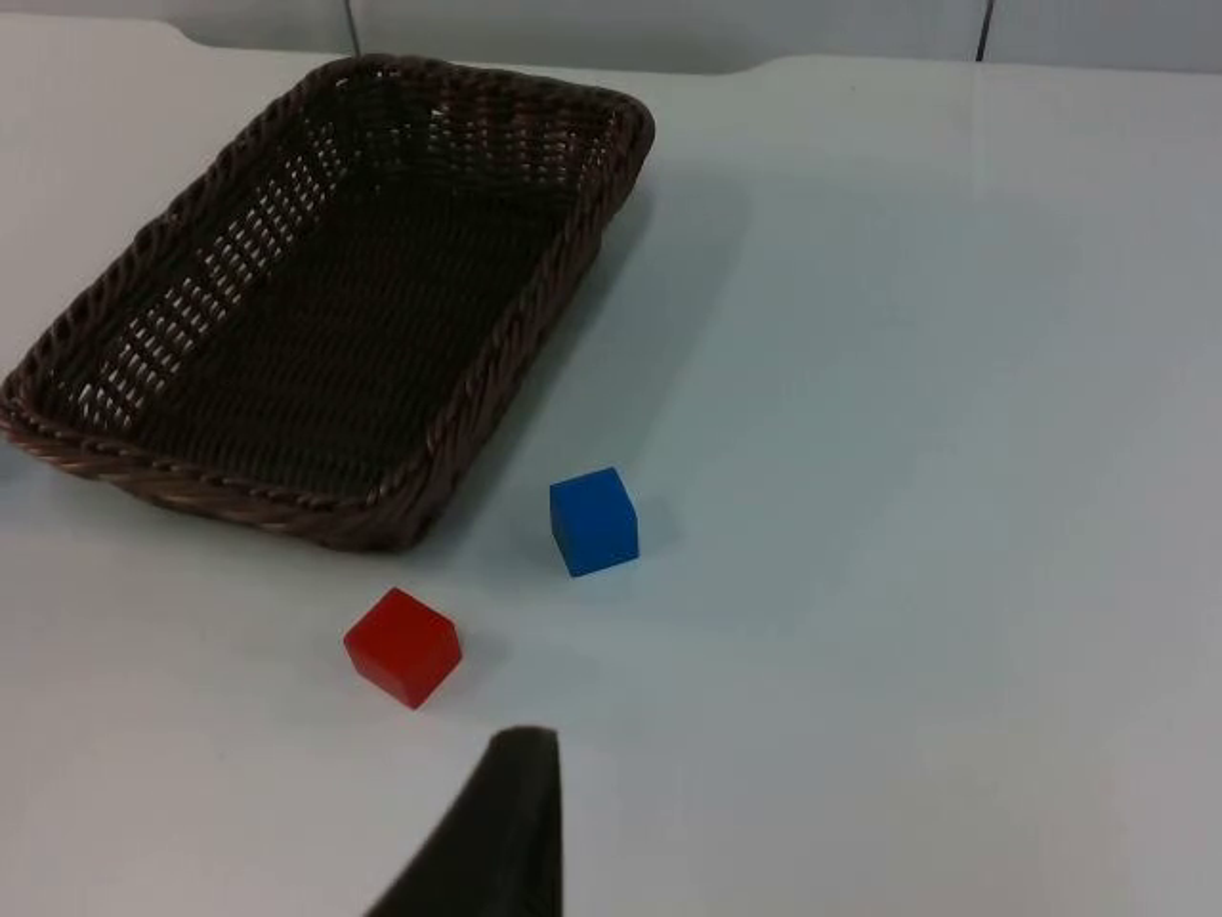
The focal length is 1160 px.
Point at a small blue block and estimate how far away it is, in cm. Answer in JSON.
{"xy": [594, 518], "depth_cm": 46.3}
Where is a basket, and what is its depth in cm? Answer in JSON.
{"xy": [323, 304], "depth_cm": 58.2}
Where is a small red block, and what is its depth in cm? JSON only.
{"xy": [405, 646], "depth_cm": 43.1}
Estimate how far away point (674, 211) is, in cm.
63.7
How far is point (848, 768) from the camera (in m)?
0.420
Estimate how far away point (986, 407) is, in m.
0.533
